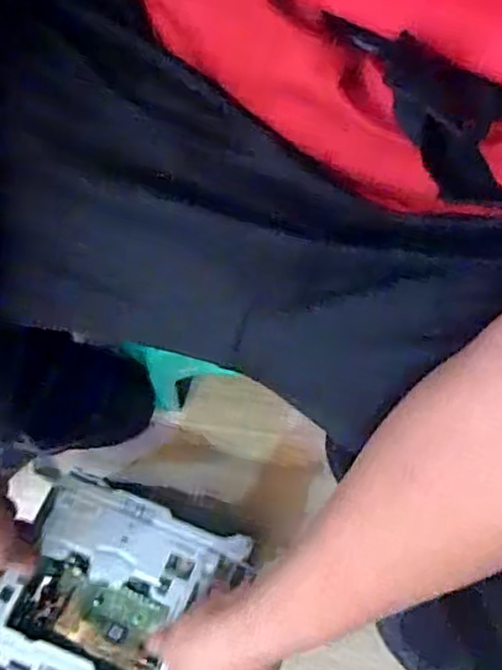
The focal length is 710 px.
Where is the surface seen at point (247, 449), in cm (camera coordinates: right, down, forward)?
(-0.3, 11.6, 69.4)

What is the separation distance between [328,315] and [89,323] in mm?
140

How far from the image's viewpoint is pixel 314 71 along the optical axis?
1.003ft

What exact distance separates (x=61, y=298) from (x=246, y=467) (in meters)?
0.336

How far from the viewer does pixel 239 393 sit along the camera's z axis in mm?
711

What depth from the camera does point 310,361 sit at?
38.3 centimetres

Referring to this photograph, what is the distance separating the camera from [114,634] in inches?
24.85

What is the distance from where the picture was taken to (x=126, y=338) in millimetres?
415

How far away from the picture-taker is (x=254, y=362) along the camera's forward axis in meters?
0.394

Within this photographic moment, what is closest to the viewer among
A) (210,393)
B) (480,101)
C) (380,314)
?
(480,101)

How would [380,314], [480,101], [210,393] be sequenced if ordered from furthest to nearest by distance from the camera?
1. [210,393]
2. [380,314]
3. [480,101]

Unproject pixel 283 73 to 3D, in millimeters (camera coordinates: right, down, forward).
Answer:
(15, -112, 316)

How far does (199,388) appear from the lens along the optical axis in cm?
71.2

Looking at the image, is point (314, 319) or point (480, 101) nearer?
point (480, 101)

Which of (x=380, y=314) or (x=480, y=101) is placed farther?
(x=380, y=314)

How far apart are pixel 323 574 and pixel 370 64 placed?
0.231 metres

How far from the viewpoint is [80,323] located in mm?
415

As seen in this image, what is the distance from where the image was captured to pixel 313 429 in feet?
2.278

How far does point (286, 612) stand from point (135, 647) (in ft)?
1.080

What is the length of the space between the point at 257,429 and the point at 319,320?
33.8cm

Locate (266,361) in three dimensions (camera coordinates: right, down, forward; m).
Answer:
(0.009, 0.016, 0.391)

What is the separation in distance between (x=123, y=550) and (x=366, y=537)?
25.0 cm
